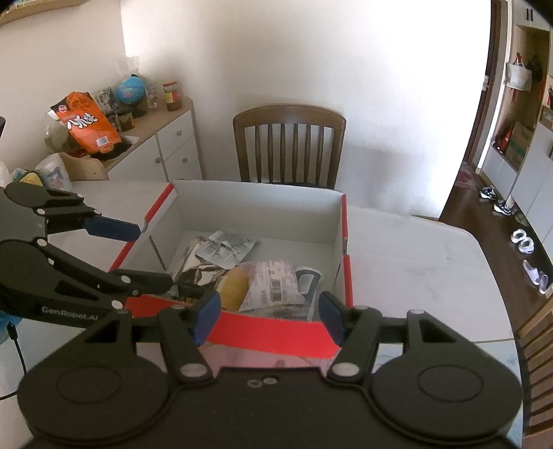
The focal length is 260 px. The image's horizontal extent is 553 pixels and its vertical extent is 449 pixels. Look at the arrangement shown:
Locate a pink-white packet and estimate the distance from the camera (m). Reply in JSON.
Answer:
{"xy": [273, 279], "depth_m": 0.283}

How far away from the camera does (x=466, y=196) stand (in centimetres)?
189.2

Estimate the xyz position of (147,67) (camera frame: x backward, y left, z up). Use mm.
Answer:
(-923, 587, 793)

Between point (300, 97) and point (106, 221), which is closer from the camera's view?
point (106, 221)

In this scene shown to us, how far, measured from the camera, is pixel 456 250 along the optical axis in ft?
1.349

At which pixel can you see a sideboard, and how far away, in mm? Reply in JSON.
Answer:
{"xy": [151, 144], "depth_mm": 821}

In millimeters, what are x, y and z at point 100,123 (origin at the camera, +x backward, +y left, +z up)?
(-556, 484, 313)

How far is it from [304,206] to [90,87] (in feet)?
3.491

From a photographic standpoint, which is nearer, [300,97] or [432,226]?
[432,226]

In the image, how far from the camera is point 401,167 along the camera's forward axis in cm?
105.1

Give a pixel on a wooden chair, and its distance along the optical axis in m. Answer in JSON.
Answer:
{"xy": [295, 115], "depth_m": 0.945}

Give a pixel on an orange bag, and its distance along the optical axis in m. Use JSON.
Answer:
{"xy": [86, 123], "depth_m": 0.543}

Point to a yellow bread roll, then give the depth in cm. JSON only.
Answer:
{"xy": [233, 287], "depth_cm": 32.2}

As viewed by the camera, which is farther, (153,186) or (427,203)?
(427,203)

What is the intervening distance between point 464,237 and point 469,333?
0.776 ft

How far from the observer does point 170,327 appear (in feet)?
0.243

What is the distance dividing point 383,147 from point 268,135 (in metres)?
0.506

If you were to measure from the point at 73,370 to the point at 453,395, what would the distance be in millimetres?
89

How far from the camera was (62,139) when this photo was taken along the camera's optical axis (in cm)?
61.4

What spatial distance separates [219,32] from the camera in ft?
2.577

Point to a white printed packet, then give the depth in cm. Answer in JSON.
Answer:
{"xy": [226, 247], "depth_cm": 37.4}

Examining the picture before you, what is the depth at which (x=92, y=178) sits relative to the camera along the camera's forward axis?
0.633 metres

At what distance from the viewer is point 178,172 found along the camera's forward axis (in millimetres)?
1045
